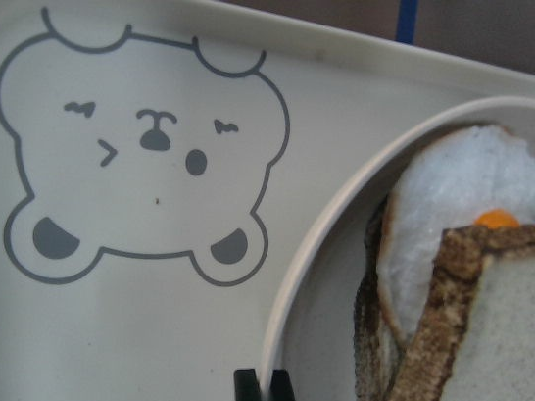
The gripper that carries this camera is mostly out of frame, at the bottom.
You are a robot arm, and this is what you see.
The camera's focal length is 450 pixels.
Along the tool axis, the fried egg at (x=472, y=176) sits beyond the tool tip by 2.3 centimeters.
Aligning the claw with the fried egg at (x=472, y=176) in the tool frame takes 8.2 centimeters right and 7.8 centimeters up.
